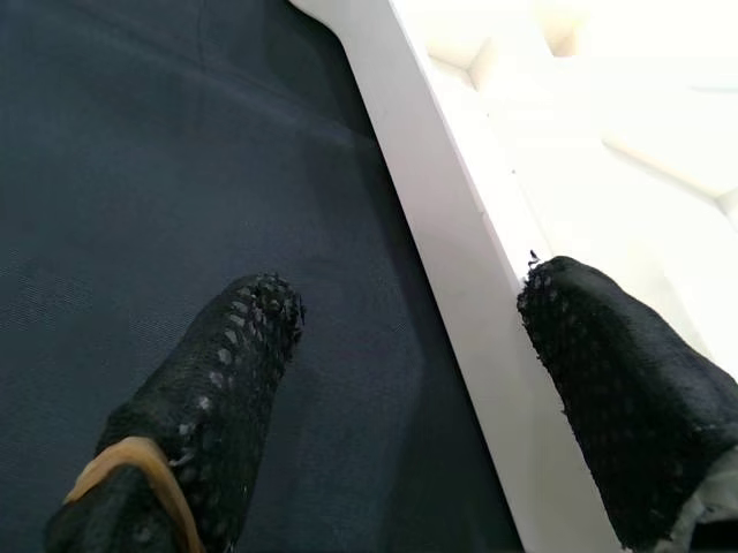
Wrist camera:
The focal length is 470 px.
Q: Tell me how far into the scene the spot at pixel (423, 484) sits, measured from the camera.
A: 126mm
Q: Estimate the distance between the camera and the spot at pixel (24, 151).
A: 125mm
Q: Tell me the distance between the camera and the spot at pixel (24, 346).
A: 104mm
